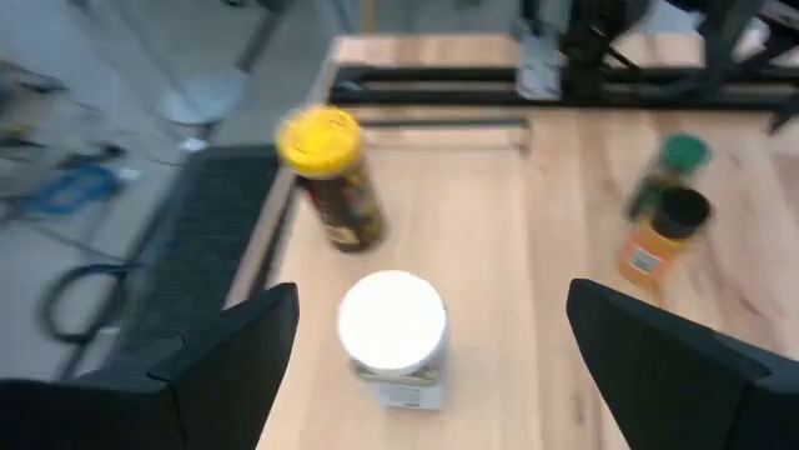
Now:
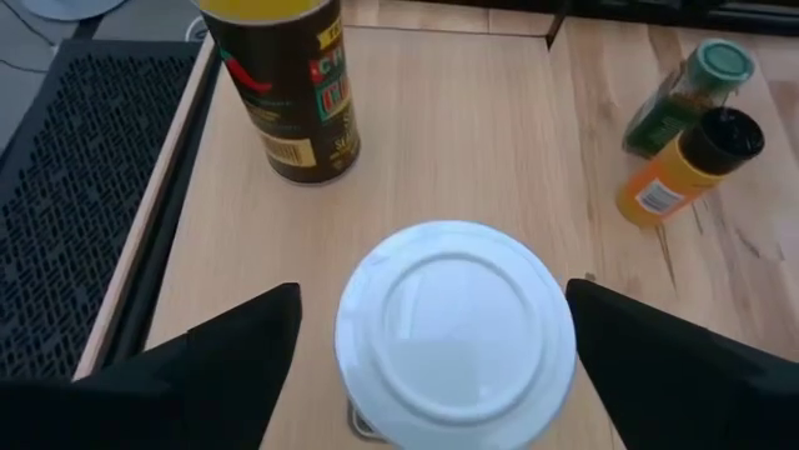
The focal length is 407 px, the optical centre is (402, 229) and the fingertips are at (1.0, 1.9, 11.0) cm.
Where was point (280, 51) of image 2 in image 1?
[329, 190]
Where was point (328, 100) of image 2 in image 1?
[359, 207]
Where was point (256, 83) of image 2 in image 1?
[319, 201]
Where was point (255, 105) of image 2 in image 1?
[319, 211]
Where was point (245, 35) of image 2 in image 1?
[312, 182]
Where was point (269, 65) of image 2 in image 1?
[325, 195]
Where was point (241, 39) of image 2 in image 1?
[310, 183]
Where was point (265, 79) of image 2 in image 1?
[323, 200]
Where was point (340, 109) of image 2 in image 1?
[368, 210]
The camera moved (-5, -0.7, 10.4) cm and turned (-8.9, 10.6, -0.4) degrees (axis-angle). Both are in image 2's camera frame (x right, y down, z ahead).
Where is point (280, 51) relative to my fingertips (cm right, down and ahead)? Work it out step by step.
In image 1: (329, 190)
Lens distortion: small
Without the rotation = (329, 190) rotated by (8.9, -10.6, 0.4) degrees = (245, 120)
Shift in y = 120 - 51 = 69 px
Pixels from centre = 120 - 229 = -109 px
Depth = (focal length * move down - pixels from centre * move ahead) / shift = (407 * (-0.7) - (-109) * 10.4) / 69 = (-284.9 - (-1133.6)) / 69 = 848.7 / 69 = 12.3 cm
Right of the camera = (x - centre x) * depth / focal length = (280 - 402) * 12.3 / 407 = -3.7 cm
Down from the camera = (y - centre y) * depth / focal length = (51 - 229) * 12.3 / 407 = -5.4 cm
From the fingertips = (right, down, depth) - fingertips = (-3.7, -5.4, 12.3) - (1.0, 1.9, 11.0) = (-4.7, -7.3, 1.3) cm
If I closed now, would that point be between the fingertips? no
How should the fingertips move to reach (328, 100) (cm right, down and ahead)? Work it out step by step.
In image 1: (359, 207)
Lens distortion: small
Without the rotation = (359, 207) rotated by (8.9, -10.6, 0.4) degrees = (279, 140)
Shift in x = 279 - 328 = -49 px
Pixels from centre = 279 - 402 = -123 px
Depth = (focal length * move right - pixels from centre * move ahead) / shift = (407 * (-5) - (-123) * 10.4) / (-49) = (-2035 - (-1279.2)) / (-49) = -755.8 / (-49) = 15.4 cm
Right of the camera = (x - centre x) * depth / focal length = (328 - 402) * 15.4 / 407 = -2.8 cm
Down from the camera = (y - centre y) * depth / focal length = (100 - 229) * 15.4 / 407 = -4.9 cm
From the fingertips = (right, down, depth) - fingertips = (-2.8, -4.9, 15.4) - (1.0, 1.9, 11.0) = (-3.8, -6.8, 4.4) cm
If I closed now, would that point be between the fingertips? no
